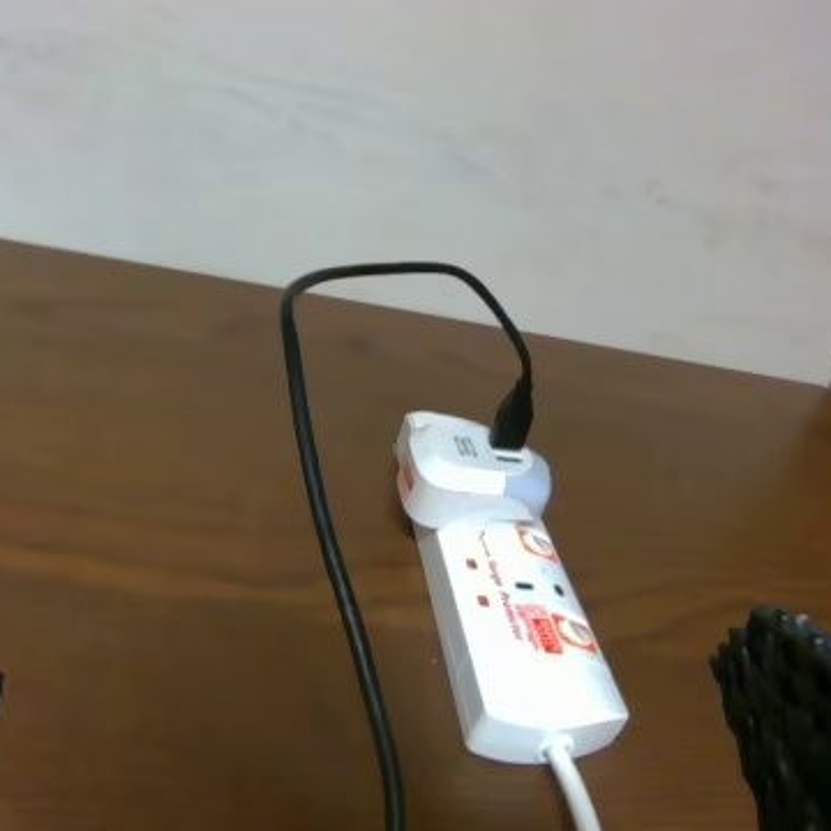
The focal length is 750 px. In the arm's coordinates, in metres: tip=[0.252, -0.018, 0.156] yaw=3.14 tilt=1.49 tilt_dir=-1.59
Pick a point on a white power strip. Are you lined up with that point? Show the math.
White power strip: pixel (538, 702)
Spot straight below the gripper: below the image
Offset right in the image ≈ 0.104 m
Offset up in the image ≈ 0.128 m
Image right, in the arm's axes = (cos(yaw), sin(yaw)) = (cos(3.14), sin(3.14)) = (-1.000, 0.002)
Image up, in the arm's axes = (-sin(yaw), cos(yaw)) = (-0.002, -1.000)
Move = offset right × image right + offset up × image up = 0.104 × (-1.000, 0.002) + 0.128 × (-0.002, -1.000) = (-0.104, -0.128) m
New position = tip + move = (0.252, -0.018) + (-0.104, -0.128) = (0.148, -0.146) m
Distance to move = √((-0.104)² + (-0.128)²) = 0.165 m
Lined up (within 0.02 m)? 0.165 ≥ 0.02, so no
